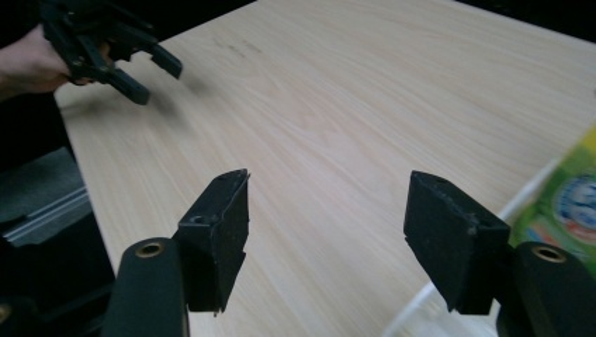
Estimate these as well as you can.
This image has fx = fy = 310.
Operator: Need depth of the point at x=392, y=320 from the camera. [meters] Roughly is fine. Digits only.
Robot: 0.22
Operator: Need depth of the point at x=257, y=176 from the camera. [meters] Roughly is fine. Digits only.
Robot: 0.32
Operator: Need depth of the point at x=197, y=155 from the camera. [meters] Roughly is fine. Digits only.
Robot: 0.35
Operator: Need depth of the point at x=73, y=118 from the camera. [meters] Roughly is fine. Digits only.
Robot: 0.42
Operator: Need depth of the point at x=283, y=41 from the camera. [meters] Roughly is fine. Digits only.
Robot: 0.48
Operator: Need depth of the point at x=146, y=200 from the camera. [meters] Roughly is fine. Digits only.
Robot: 0.32
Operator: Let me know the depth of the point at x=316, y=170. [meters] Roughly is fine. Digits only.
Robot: 0.31
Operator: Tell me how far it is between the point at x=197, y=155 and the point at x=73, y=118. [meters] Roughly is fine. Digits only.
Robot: 0.22
